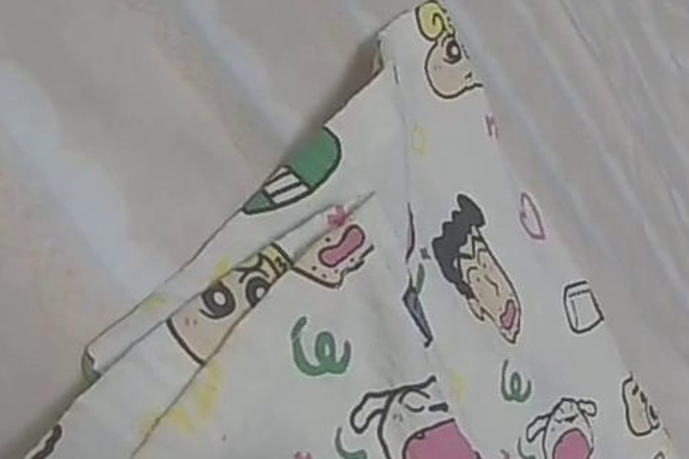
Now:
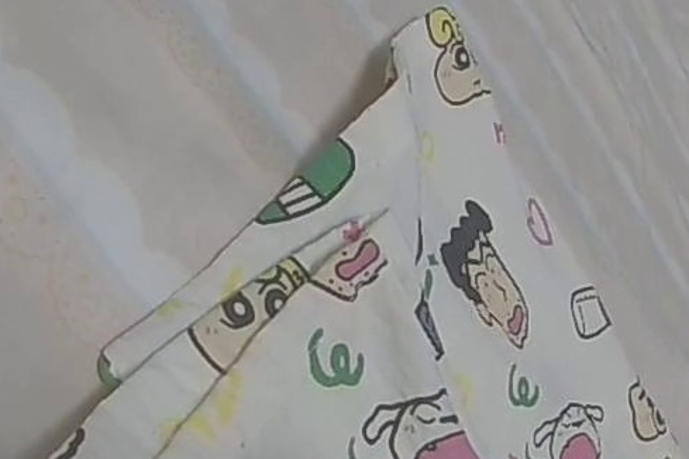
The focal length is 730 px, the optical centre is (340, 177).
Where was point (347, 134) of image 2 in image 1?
[333, 123]
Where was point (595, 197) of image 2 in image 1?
[587, 191]
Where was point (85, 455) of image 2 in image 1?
[62, 452]
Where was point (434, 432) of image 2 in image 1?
[423, 421]
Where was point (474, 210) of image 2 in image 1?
[466, 204]
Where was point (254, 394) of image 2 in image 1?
[235, 385]
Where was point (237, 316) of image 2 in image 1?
[217, 305]
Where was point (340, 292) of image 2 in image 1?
[324, 278]
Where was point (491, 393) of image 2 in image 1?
[482, 388]
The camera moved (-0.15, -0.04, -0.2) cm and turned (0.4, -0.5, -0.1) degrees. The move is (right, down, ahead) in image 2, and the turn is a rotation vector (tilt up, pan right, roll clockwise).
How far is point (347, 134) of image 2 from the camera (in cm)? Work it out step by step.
In image 1: (333, 123)
Lens distortion: small
Without the rotation = (333, 123) rotated by (-0.4, 0.5, 0.1) degrees = (339, 128)
Parallax in x = 339 − 347 = -8 px, too small to triangulate
Depth ≈ 22.8 cm
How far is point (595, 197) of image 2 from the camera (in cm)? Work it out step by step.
In image 1: (587, 191)
Lens distortion: too large to triangulate
Depth ≈ 41.0 cm
